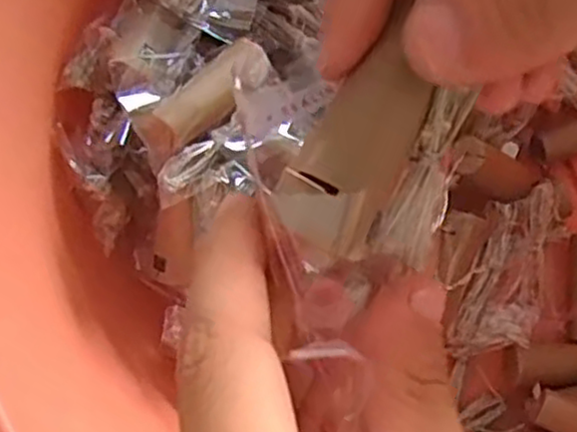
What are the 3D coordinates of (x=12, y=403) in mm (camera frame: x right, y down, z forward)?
(-80, 54, 213)

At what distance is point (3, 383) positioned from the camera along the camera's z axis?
21.4 cm

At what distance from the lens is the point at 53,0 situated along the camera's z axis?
0.918 ft

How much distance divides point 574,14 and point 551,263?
23.6 centimetres

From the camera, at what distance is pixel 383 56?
0.439ft

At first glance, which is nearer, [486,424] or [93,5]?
[93,5]

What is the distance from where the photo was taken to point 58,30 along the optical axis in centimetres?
28.6

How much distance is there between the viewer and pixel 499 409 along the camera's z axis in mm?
332

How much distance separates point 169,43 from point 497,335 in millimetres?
189

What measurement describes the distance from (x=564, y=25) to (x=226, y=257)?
6.9 cm

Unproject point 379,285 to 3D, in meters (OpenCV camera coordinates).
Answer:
(0.017, 0.013, 0.136)

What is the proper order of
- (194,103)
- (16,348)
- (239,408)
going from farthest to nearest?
(194,103)
(16,348)
(239,408)

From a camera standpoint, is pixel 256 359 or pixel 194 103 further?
pixel 194 103

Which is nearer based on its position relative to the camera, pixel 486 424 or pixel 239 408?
pixel 239 408

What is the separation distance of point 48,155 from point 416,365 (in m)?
0.200

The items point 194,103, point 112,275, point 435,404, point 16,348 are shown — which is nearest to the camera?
point 435,404

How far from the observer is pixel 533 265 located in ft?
1.082

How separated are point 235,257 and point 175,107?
0.153m

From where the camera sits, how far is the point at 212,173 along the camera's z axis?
27.8cm

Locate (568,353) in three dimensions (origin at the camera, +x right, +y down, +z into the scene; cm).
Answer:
(12.6, 6.2, 32.8)

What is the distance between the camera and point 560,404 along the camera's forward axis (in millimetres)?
305

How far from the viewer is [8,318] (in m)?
0.234

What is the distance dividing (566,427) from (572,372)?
0.102 feet
